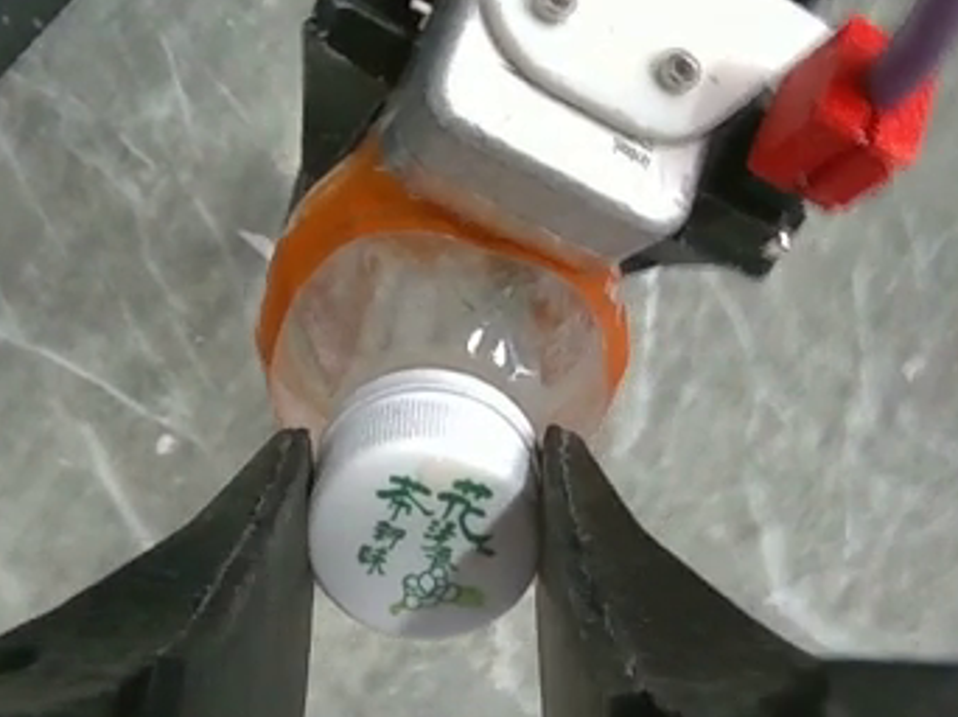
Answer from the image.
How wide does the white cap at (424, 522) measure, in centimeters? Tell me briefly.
The white cap at (424, 522): about 2.2cm.
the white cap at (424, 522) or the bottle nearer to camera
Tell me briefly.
I'd say the white cap.
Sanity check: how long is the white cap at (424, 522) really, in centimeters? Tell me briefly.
That's around 3.4cm.
